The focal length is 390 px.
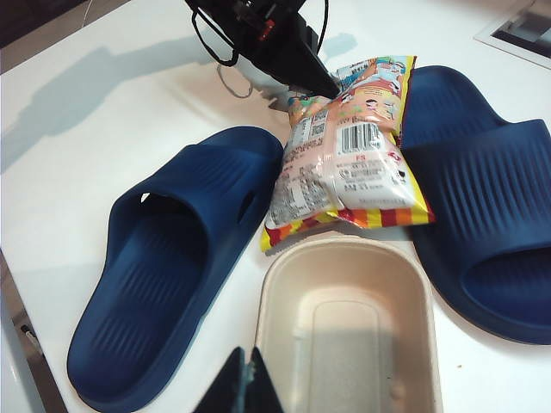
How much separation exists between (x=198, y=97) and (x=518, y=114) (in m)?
0.36

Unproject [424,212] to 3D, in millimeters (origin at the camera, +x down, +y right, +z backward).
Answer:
(5, 104, -286)

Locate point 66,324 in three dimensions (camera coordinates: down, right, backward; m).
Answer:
(0.106, -0.189, -0.348)

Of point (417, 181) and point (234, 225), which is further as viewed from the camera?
point (234, 225)

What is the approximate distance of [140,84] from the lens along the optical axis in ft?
1.75

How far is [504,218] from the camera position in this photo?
272 millimetres

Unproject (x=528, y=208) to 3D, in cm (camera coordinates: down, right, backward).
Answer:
(0.2, 17.0, -27.0)

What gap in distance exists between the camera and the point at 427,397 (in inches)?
9.17

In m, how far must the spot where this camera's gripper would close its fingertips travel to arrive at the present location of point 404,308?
0.21

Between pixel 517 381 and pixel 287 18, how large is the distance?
338 mm

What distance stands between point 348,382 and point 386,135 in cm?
18.5

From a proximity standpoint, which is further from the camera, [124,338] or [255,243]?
[255,243]

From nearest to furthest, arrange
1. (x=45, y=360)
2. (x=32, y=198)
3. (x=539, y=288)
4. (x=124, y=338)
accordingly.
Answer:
(x=539, y=288), (x=124, y=338), (x=45, y=360), (x=32, y=198)

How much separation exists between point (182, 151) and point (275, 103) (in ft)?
0.46

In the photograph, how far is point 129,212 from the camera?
0.35m

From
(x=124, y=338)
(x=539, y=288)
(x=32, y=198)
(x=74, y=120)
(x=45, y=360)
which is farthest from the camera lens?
(x=74, y=120)

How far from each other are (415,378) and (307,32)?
318 mm

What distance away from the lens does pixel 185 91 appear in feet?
1.67

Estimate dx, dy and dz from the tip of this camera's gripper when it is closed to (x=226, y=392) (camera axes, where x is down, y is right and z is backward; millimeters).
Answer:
(1, -2, 15)

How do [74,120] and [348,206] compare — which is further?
[74,120]

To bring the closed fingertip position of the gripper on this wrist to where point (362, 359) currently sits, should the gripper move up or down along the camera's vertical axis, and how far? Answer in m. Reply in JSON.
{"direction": "down", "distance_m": 0.075}

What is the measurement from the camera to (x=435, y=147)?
29.9cm

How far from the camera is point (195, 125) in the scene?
18.45 inches

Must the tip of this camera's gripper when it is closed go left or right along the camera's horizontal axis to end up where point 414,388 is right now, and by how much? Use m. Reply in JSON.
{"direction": "right", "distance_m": 0.095}

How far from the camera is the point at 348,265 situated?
30.3 cm

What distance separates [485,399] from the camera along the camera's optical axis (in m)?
0.26

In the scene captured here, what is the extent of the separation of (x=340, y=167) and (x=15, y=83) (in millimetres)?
557
